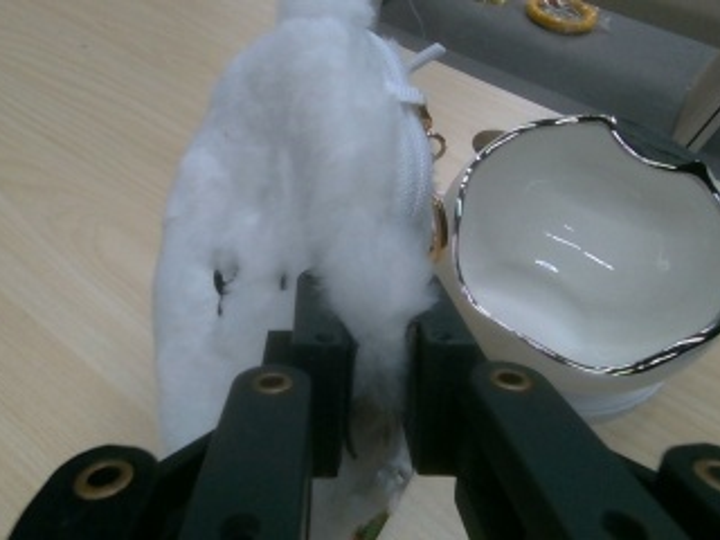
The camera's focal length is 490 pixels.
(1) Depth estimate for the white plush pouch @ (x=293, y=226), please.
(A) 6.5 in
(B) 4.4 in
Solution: B
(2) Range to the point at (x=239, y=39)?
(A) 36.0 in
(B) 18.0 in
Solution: B
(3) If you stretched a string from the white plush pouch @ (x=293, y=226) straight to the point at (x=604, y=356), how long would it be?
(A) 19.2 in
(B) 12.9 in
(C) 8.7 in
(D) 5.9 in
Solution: C
